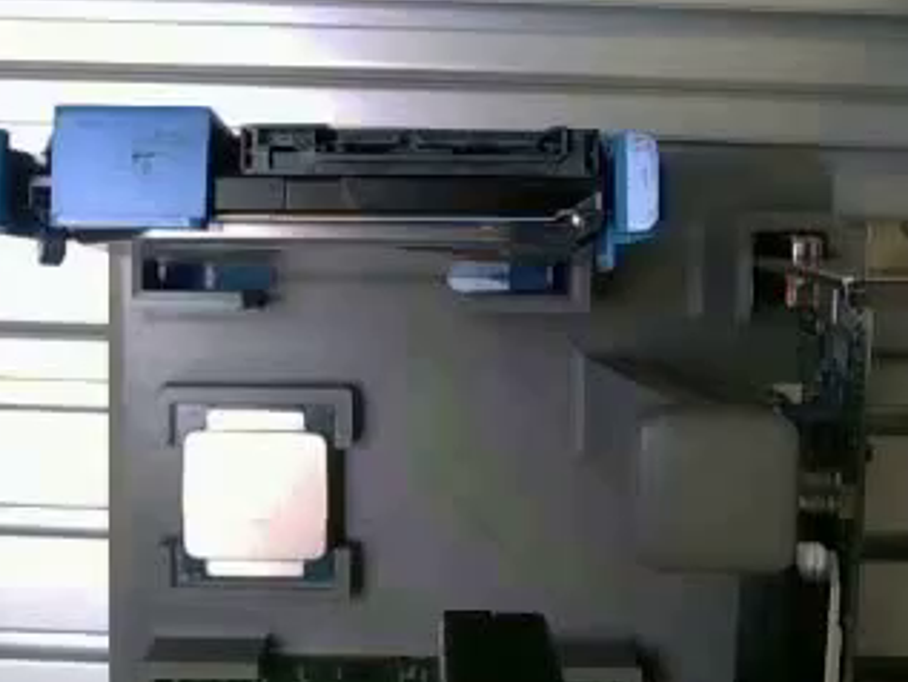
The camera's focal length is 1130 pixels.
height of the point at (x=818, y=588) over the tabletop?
Its height is 74 mm.
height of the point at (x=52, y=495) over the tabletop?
Its height is 0 mm.
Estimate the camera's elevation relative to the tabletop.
The camera is at 344 mm.
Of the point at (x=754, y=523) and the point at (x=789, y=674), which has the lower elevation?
The point at (x=789, y=674) is lower.
